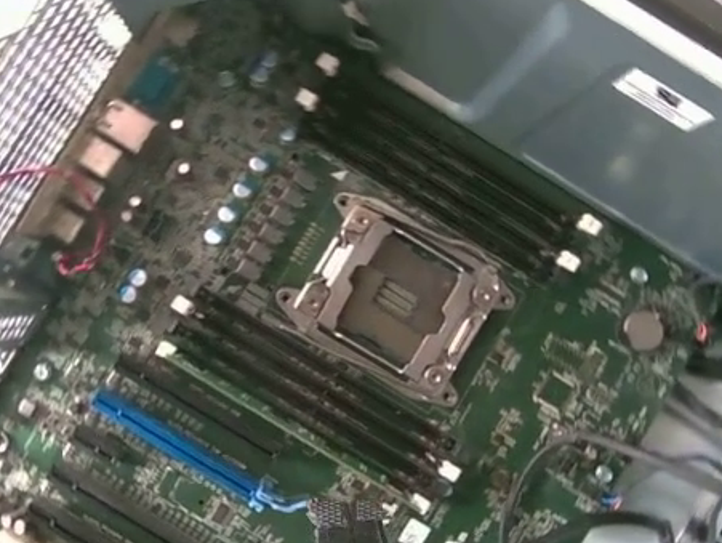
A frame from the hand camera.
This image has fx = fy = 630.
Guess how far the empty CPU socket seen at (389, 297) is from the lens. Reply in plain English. The empty CPU socket seen at (389, 297) appears at a camera distance of 31.3 centimeters.
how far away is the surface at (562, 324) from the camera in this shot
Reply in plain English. Relative to the camera, the surface at (562, 324) sits at a depth of 32.1 centimeters.
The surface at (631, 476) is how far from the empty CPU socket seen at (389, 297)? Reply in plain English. Between the empty CPU socket seen at (389, 297) and the surface at (631, 476), the distance is 15.0 centimeters.
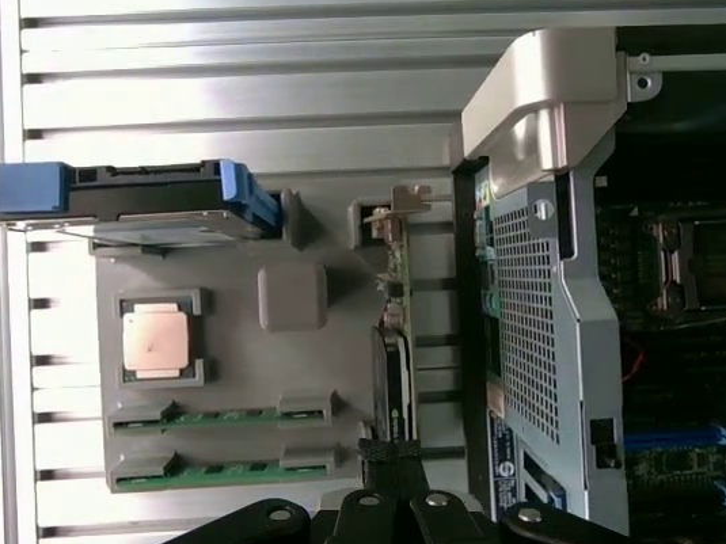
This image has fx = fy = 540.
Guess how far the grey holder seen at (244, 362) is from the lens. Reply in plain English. The grey holder seen at (244, 362) appears at a camera distance of 36.9 centimeters.
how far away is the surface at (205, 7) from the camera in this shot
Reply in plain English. Relative to the camera, the surface at (205, 7) sits at a depth of 37.8 centimeters.
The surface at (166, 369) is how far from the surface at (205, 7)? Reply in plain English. Between the surface at (205, 7) and the surface at (166, 369), the distance is 25.7 centimeters.
